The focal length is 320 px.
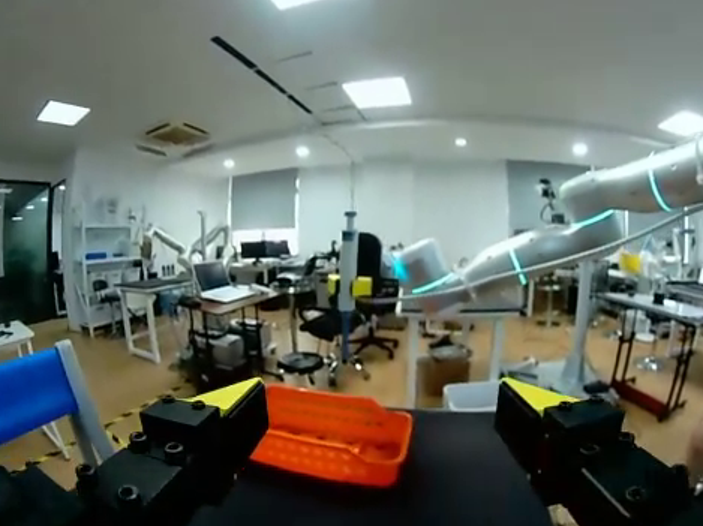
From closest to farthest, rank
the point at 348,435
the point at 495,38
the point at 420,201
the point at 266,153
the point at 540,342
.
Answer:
the point at 348,435 < the point at 495,38 < the point at 540,342 < the point at 266,153 < the point at 420,201

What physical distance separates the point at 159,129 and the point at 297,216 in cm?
300.8

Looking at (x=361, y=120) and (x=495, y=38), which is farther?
(x=361, y=120)

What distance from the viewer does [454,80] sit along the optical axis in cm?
247.7

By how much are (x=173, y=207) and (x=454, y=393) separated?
5239mm

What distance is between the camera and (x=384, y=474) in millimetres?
387

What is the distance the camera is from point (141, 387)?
6.743ft

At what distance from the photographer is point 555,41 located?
152.3cm

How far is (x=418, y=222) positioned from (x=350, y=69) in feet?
10.229

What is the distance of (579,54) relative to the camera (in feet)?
5.196

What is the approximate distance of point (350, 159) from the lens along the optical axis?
5238 millimetres

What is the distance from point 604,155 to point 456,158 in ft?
8.238

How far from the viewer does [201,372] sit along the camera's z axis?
2.216 metres

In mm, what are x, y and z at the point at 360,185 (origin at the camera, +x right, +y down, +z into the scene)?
(143, -1322, 5298)

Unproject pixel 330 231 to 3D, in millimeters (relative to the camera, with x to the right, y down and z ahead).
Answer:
(-370, -550, 5572)

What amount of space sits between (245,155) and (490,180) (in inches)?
157.13

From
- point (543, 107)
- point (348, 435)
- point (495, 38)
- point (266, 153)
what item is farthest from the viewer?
point (266, 153)

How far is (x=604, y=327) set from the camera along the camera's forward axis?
3.208 metres

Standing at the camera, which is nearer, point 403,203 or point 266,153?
point 266,153

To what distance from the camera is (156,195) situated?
451.7 cm

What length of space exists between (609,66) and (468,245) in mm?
3642

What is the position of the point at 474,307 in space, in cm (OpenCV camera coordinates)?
(68.8, 25.4, 168.5)

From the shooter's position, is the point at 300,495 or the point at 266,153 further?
the point at 266,153
